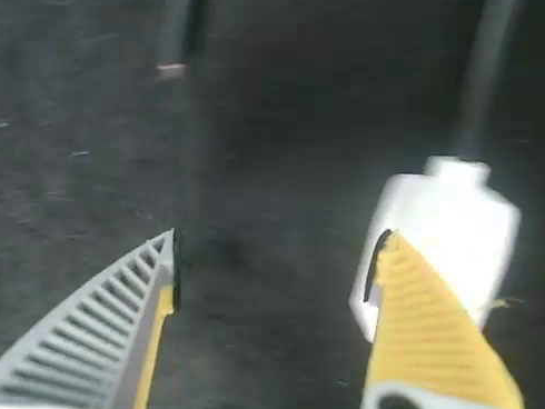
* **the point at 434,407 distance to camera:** 8 centimeters
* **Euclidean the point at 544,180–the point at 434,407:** 10 centimeters
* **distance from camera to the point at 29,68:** 13 centimeters
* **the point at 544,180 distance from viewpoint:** 16 centimeters
